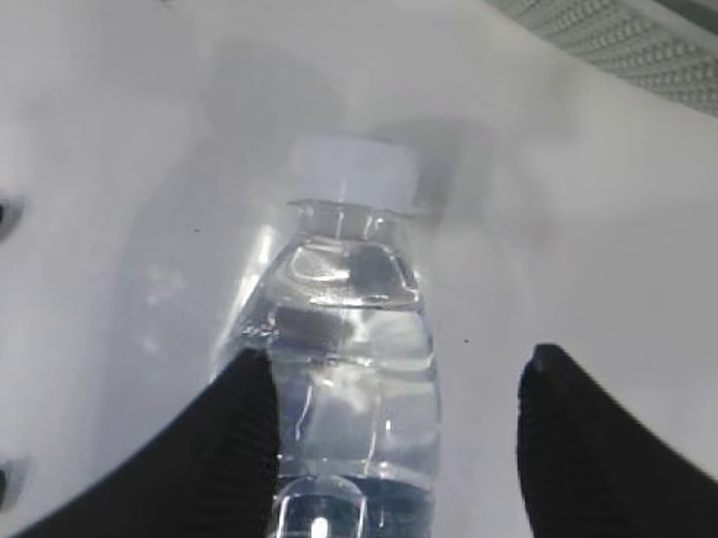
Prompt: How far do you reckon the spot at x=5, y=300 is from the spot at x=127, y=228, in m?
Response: 0.038

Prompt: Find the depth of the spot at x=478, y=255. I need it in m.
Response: 0.216

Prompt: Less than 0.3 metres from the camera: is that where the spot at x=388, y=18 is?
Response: yes

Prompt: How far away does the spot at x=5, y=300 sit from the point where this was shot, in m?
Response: 0.207

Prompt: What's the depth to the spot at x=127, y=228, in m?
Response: 0.208

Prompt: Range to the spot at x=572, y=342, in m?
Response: 0.220

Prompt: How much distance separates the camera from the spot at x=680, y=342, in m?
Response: 0.222

